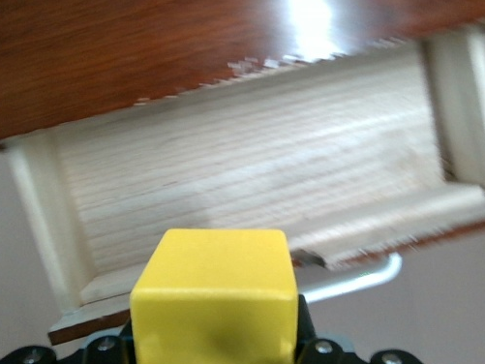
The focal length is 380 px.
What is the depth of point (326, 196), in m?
0.30
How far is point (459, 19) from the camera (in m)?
0.21
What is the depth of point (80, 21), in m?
0.20
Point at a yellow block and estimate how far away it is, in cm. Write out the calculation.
Pixel: (214, 299)
Endpoints: (132, 318), (296, 318)
Size in the image = 296 - 132 = 164 px
Actual size ≈ 5.0 cm
Depth = focal length × actual size / size in the image = 380 × 5.0 / 164 = 11.6 cm
